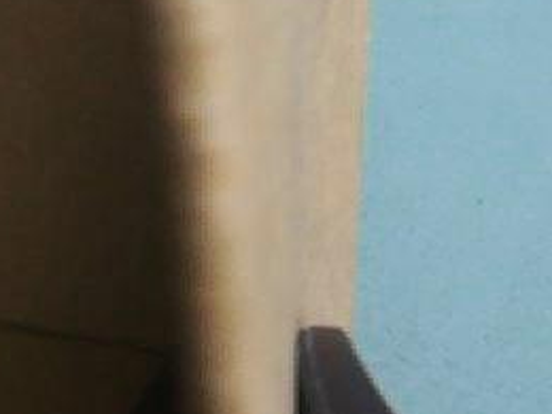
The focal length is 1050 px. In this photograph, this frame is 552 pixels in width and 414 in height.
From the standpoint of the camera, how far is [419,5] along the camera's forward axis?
0.47 metres

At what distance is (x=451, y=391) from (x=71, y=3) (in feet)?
0.97

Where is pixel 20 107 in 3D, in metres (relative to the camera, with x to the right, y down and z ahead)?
(-0.046, -0.018, 0.186)

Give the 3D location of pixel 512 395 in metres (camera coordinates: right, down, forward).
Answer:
(0.096, 0.076, 0.439)

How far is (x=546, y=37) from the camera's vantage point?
19.03 inches

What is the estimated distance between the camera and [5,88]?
184mm

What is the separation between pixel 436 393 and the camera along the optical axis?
43.1 cm

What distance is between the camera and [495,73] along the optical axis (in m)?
0.47

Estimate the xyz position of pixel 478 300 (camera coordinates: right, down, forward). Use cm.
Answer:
(8.4, 3.9, 44.5)

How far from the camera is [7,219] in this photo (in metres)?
0.19

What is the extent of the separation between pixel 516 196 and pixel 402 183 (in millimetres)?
52

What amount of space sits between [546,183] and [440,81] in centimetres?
6.4

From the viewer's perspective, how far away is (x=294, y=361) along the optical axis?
0.355ft

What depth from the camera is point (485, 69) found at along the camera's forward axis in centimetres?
47.2

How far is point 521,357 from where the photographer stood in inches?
17.46
